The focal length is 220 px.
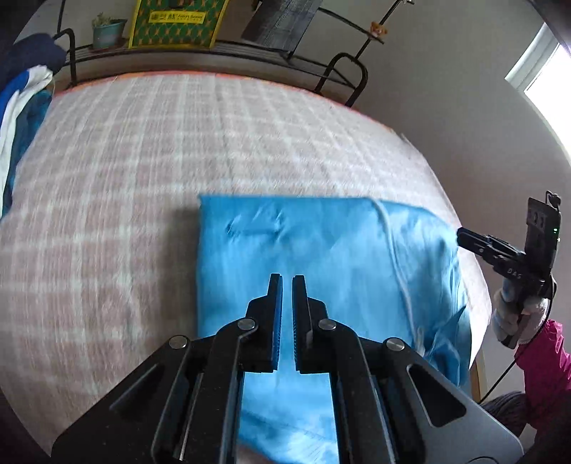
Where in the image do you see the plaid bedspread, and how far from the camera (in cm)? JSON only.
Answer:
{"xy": [142, 160], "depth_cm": 18.4}

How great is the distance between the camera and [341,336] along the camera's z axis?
0.070m

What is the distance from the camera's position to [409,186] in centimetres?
40.0

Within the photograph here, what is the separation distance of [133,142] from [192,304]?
18.9 centimetres

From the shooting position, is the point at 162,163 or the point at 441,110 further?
the point at 441,110

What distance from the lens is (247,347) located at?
68mm

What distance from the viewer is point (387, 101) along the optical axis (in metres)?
1.151

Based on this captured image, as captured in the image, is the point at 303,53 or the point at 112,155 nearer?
the point at 112,155

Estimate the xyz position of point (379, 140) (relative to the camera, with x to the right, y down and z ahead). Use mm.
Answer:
(219, -203, 455)

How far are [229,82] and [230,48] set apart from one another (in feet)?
2.051

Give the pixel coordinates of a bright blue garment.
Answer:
(314, 250)

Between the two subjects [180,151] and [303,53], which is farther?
[303,53]

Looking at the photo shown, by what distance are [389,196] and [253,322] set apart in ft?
1.072

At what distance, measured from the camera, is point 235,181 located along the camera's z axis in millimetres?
216

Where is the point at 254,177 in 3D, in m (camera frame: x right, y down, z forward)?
(-0.034, -0.053, 0.229)

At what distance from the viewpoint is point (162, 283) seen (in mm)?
144

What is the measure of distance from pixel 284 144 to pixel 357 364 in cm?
27.4

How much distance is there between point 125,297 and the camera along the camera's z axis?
0.125 meters

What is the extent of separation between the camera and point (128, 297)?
12.6cm
